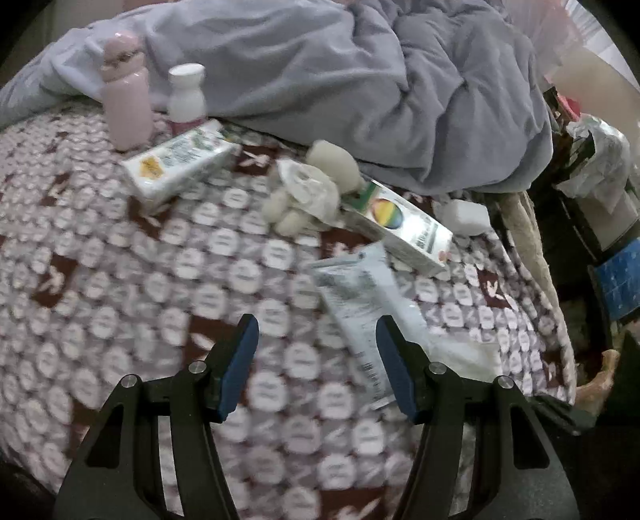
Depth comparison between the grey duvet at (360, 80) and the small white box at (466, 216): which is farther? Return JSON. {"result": "small white box"}
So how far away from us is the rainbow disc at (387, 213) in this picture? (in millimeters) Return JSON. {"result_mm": 221}
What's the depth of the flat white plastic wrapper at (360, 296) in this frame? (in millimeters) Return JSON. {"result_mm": 173}
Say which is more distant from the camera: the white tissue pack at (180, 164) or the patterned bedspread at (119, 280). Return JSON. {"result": "white tissue pack"}
